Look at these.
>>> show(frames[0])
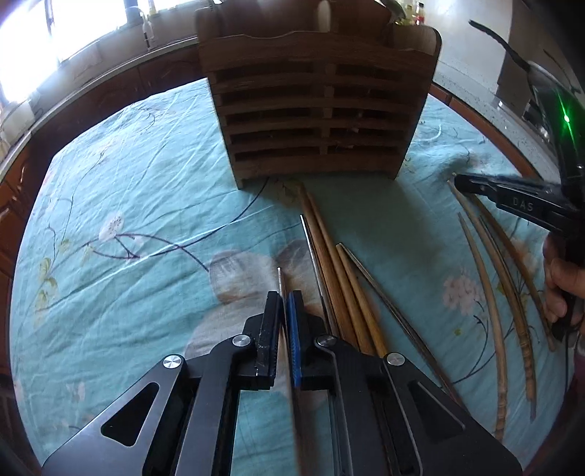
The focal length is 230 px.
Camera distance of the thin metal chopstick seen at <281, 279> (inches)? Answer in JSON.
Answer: {"value_in": 5.2}
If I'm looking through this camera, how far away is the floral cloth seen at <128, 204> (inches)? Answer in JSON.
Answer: {"value_in": 6.6}
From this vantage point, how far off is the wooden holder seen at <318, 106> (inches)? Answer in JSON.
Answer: {"value_in": 4.7}
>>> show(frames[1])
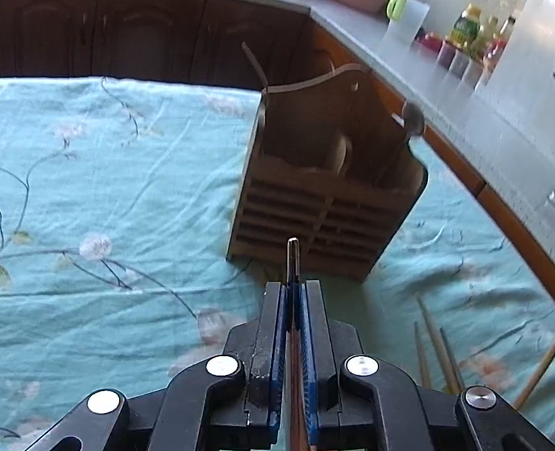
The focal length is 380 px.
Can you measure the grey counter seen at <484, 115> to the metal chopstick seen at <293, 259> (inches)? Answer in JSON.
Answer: {"value_in": 34.0}
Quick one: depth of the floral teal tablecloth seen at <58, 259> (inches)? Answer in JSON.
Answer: {"value_in": 11.3}
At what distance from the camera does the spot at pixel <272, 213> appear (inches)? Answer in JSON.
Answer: {"value_in": 12.4}
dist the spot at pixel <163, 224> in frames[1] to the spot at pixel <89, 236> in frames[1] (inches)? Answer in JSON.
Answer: {"value_in": 2.8}
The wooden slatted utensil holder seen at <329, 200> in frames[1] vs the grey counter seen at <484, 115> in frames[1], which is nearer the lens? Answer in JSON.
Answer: {"value": "wooden slatted utensil holder"}
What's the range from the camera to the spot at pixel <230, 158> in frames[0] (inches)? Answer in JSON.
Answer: {"value_in": 5.8}
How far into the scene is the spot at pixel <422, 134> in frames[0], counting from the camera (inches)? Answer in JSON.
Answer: {"value_in": 8.6}
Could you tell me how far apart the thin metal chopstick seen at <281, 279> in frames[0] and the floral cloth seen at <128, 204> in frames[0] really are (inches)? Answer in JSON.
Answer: {"value_in": 6.0}
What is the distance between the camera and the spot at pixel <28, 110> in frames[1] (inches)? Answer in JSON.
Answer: {"value_in": 16.2}
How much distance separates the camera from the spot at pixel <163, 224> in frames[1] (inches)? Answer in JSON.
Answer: {"value_in": 14.0}
